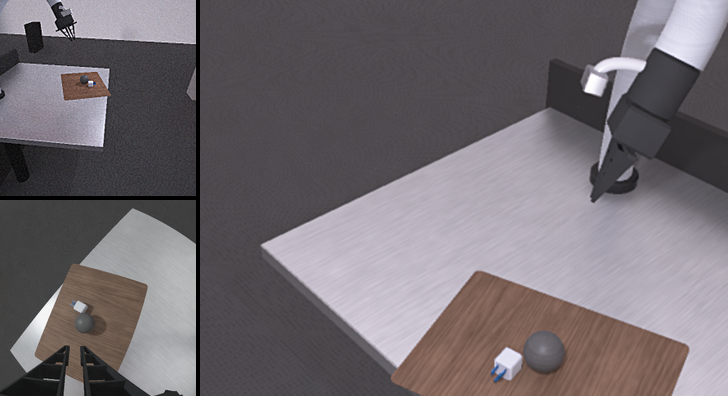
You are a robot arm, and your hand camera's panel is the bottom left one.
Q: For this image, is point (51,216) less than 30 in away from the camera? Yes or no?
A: no
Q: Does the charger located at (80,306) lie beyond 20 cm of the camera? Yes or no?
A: yes
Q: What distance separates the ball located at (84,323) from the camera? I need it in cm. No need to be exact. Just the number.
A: 33
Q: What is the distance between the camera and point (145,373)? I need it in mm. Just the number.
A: 325
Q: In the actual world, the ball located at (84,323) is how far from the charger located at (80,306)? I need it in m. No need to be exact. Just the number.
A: 0.06
